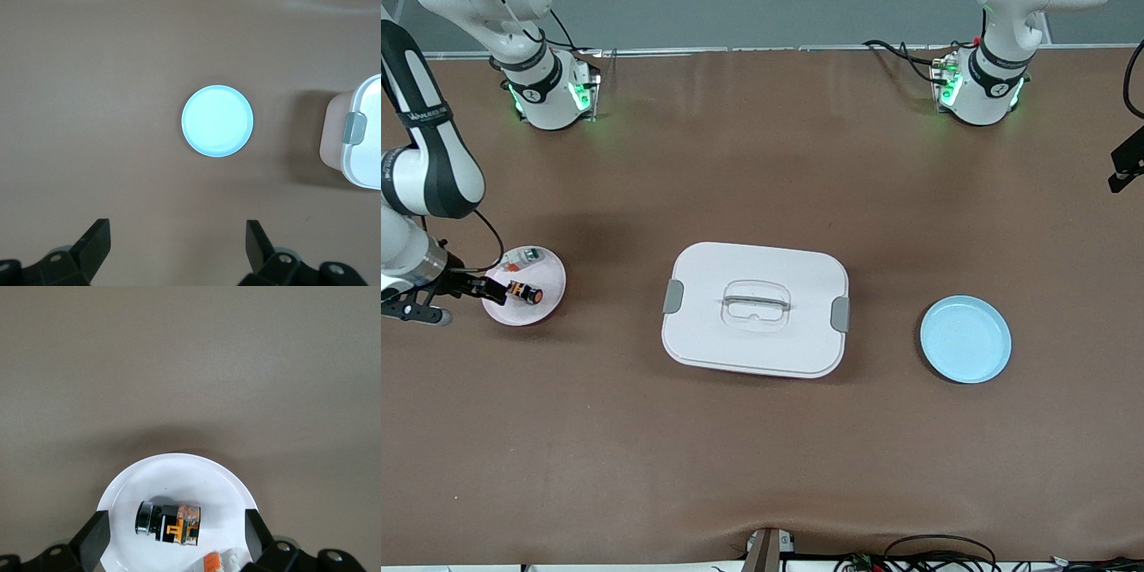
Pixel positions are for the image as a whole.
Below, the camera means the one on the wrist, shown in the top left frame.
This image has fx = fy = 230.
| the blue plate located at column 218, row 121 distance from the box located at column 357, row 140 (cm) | 31.0 |
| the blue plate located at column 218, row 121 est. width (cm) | 18.8 |
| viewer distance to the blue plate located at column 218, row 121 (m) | 0.611 |
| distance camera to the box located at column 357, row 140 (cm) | 46.5 |
